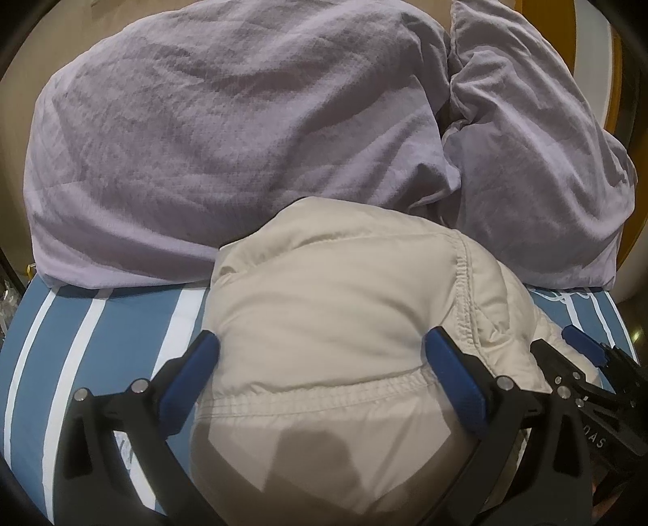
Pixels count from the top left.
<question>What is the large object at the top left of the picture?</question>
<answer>It is a pillow.</answer>
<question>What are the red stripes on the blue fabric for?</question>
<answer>The stripes on the blue fabric are white, not red, and they look like a decorative pattern.</answer>
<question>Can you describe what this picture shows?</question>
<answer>Black gripper jaws with blue pads are positioned around a puffy beige garment lying on blue-and-white striped fabric, with pale purple pillows behind it.</answer>
<question>If I'm looking through this camera, how far away is the surface at (519, 276)?</question>
<answer>25.5 centimetres</answer>
<question>Of the surface at (175, 145) and the beige quilted jacket at pixel (332, 308), which is a longer way from the camera?</question>
<answer>the surface at (175, 145)</answer>
